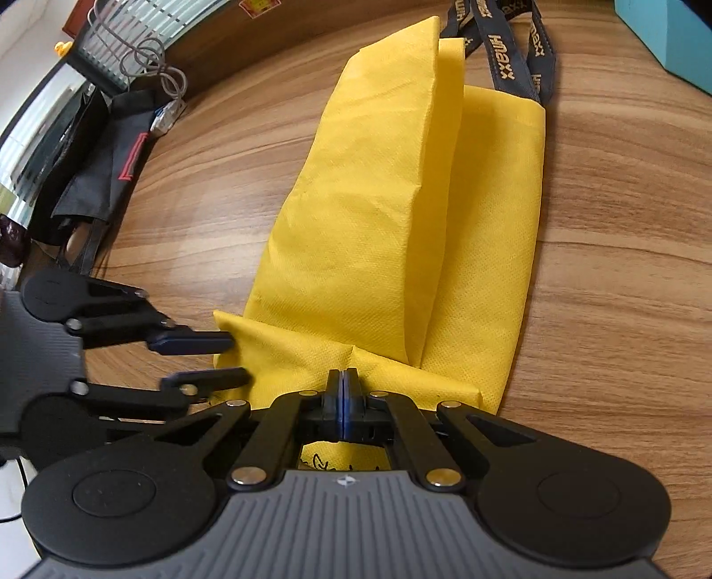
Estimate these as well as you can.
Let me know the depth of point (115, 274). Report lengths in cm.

44.7

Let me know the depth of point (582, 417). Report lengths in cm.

14.3

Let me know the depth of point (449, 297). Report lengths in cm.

18.9

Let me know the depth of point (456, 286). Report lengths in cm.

18.9

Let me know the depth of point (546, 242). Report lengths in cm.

18.3

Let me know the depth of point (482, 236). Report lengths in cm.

18.5

